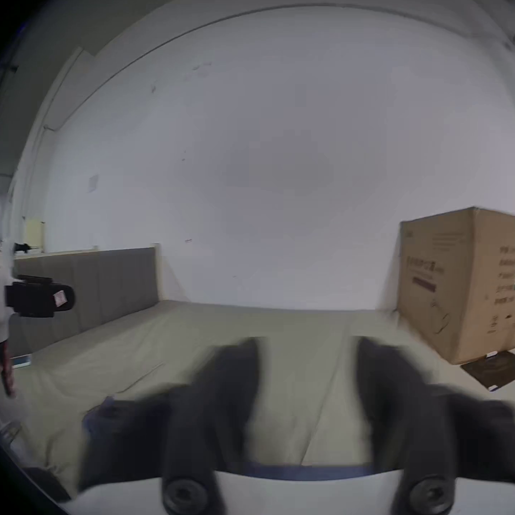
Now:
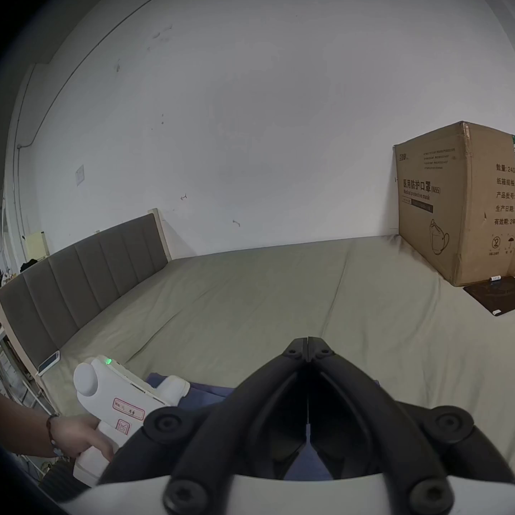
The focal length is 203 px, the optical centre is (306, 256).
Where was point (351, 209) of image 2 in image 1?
[352, 281]
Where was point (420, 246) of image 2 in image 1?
[418, 323]
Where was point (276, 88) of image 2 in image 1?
[298, 152]
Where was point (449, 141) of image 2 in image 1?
[458, 226]
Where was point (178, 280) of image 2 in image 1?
[168, 324]
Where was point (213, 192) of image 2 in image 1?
[219, 242]
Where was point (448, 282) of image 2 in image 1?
[445, 360]
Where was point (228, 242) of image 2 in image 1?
[225, 295]
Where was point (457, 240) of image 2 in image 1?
[458, 320]
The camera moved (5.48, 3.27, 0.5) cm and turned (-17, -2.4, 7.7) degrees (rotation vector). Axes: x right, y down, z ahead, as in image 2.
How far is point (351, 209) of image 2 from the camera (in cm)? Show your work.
In image 1: (352, 281)
Lens distortion: small
Corrected for the turn = (352, 281) rotated by (17, 2.4, -7.7) degrees = (361, 213)
Shift in x = 361 - 351 = 10 px
Pixels from centre = 361 - 306 = 55 px
Depth = (focal length * move right - pixels from centre * move ahead) / shift = (203 * 5.48 - 55 * 0.5) / 10 = (1112.44 - 27.5) / 10 = 1084.94 / 10 = 108.5 cm
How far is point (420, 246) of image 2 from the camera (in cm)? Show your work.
In image 1: (418, 323)
Lens distortion: too large to triangulate
Depth ~ 79.8 cm
